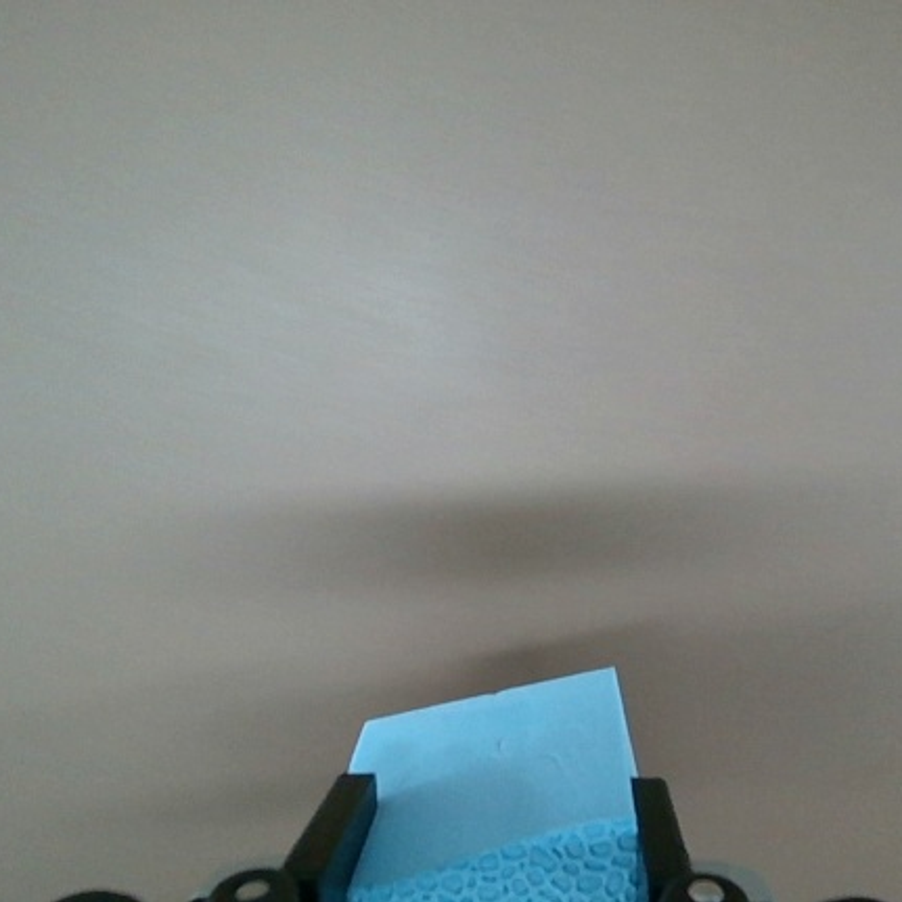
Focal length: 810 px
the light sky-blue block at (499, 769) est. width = 50 mm
